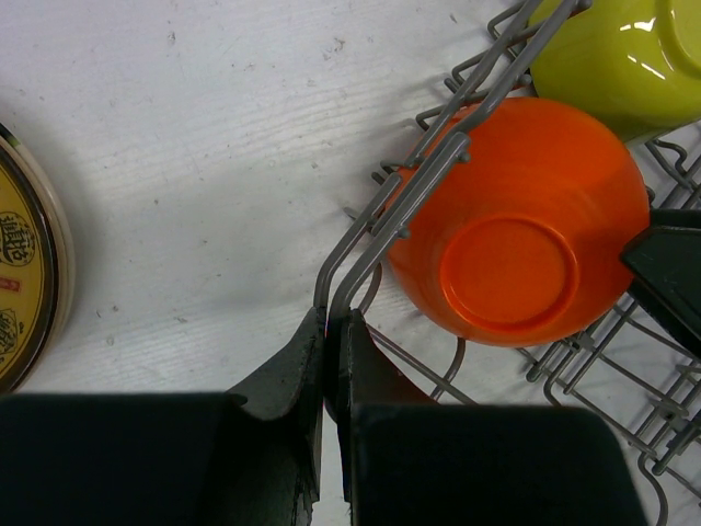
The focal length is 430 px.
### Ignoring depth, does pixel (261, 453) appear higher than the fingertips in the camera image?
no

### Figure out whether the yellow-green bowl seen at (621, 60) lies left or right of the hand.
right

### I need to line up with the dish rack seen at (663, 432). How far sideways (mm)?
222 mm to the right

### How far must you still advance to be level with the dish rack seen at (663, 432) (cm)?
2.8 cm

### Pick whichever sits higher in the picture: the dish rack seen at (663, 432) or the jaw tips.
the jaw tips

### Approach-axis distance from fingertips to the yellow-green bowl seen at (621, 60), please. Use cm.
10.3 cm

